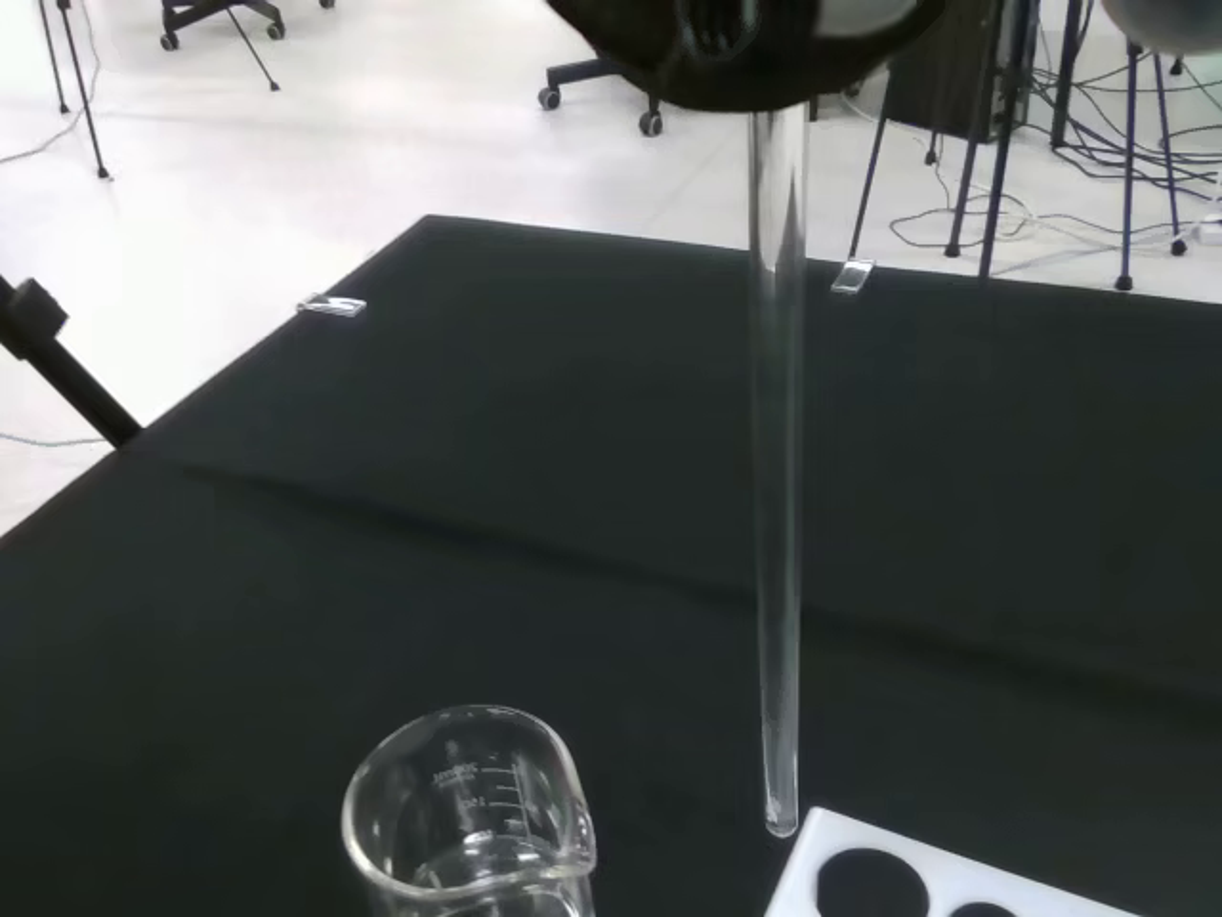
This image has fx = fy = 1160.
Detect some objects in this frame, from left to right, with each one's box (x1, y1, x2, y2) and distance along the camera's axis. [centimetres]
1. clear plastic table clip: [298, 294, 367, 317]; 79.8 cm
2. glass beaker: [342, 707, 596, 917]; 38.2 cm
3. clear plastic table clip: [831, 260, 874, 296]; 77.4 cm

